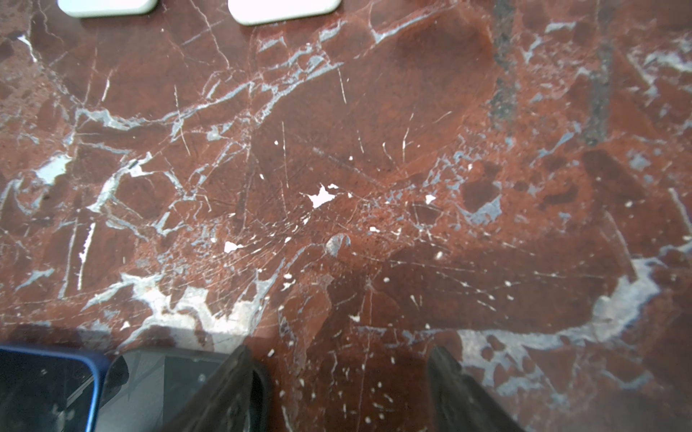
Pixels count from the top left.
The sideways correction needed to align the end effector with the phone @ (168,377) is 7.3 centimeters left.
